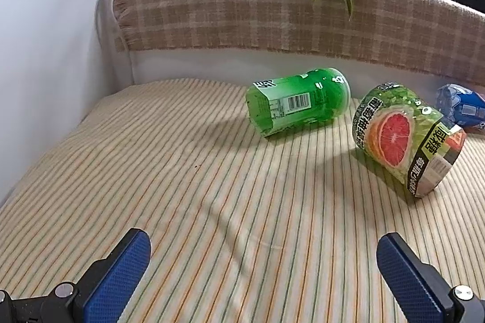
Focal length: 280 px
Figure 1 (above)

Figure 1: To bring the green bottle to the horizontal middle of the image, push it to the left.
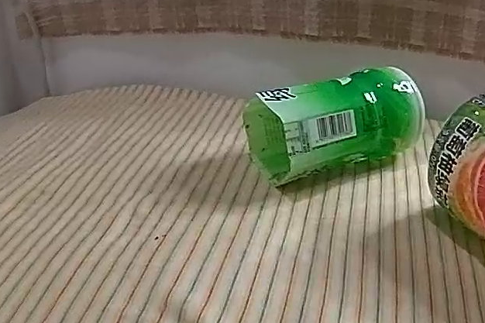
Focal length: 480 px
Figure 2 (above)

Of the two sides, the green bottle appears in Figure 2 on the right.
